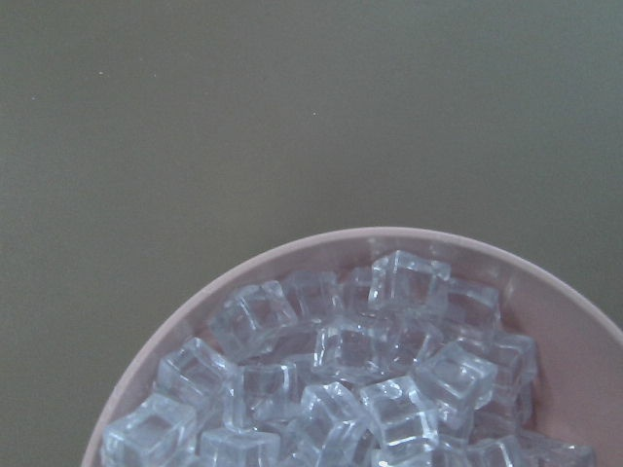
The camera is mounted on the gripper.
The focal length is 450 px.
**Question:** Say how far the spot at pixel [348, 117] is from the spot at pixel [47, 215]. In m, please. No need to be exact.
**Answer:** roughly 0.18 m

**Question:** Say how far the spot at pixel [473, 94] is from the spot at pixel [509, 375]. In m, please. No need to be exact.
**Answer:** roughly 0.16 m

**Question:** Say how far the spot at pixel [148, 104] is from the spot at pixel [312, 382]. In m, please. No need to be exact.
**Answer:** roughly 0.19 m

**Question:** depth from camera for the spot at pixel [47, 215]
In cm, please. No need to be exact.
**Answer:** roughly 26 cm

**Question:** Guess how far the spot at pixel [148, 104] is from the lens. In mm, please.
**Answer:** roughly 270 mm

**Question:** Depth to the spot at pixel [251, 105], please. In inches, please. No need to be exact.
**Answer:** roughly 11 in

